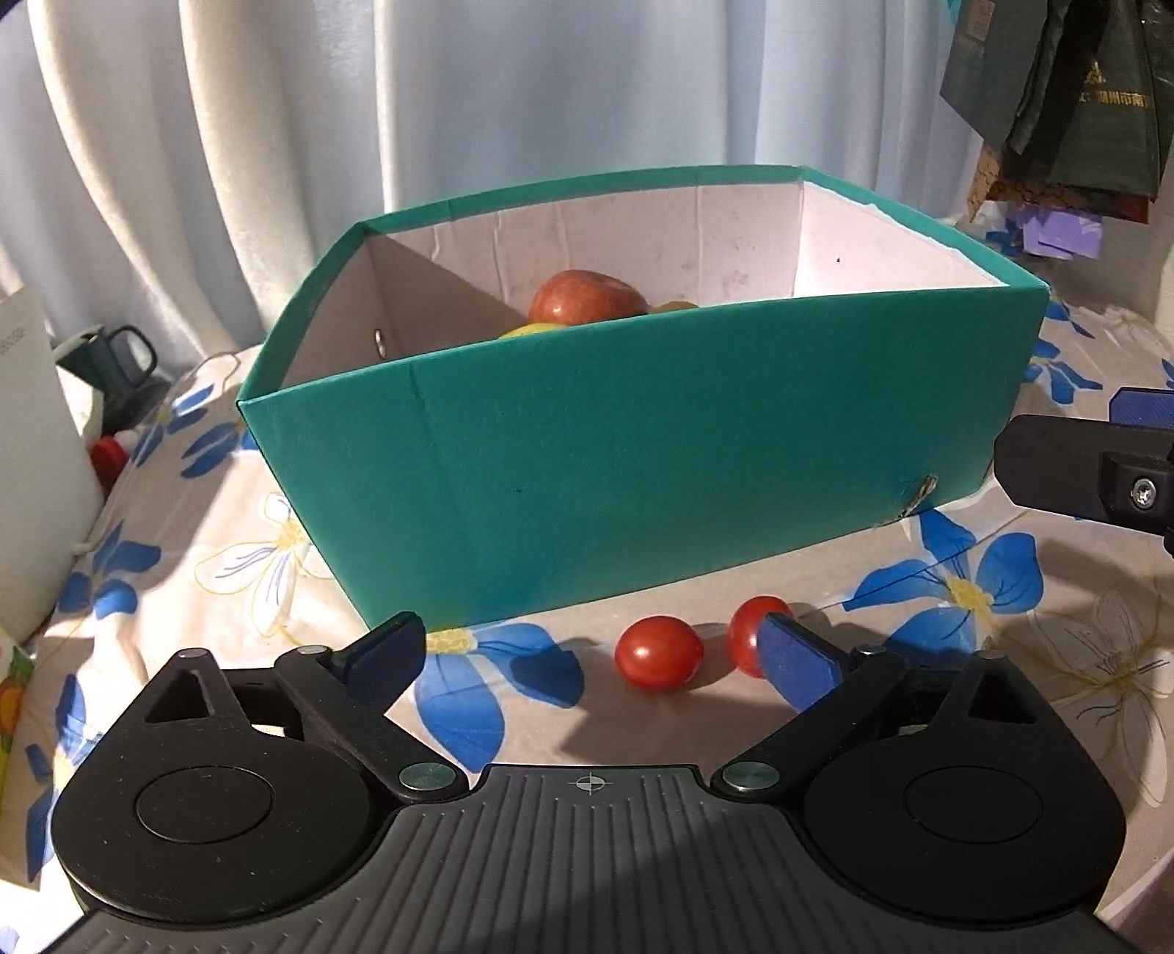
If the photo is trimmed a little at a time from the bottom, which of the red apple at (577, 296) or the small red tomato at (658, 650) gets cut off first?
the small red tomato

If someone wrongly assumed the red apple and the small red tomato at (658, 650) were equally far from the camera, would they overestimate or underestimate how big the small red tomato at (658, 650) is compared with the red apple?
overestimate

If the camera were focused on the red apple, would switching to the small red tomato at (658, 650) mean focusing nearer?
yes

